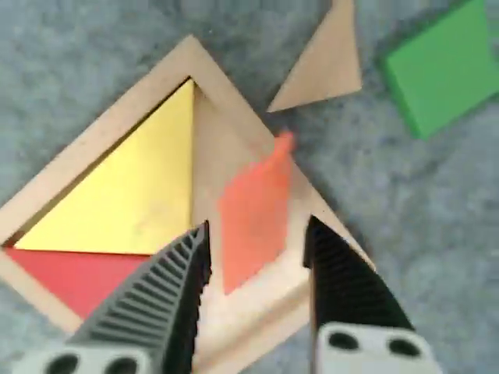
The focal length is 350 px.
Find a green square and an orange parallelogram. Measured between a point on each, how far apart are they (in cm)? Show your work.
Green square: at (440, 65), depth ≈ 12.4 cm
Orange parallelogram: at (253, 214), depth ≈ 13.8 cm
Offset in the image plane ≈ 8.5 cm
Depth offset = 13.8 - 12.4 = 1.4 cm
Total distance = sqrt(offset in the image plane^2 + depth offset^2) = sqrt(8.5^2 + 1.4^2) = 8.6 cm
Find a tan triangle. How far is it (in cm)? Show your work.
Location: (323, 63)
Opposite edges: (303, 51), (361, 86)
Span in pixels = sqrt((361 - 303)^2 + (86 - 51)^2) = 68 px
True span ≈ 2.5 cm
Depth = focal length * true span / span in pixels = 350 * 2.5 / 68 = 12.9 cm
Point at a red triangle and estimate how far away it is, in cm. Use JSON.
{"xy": [71, 276], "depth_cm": 14.1}
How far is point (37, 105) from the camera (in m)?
0.128
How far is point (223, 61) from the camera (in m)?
0.126
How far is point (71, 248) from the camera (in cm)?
13.8
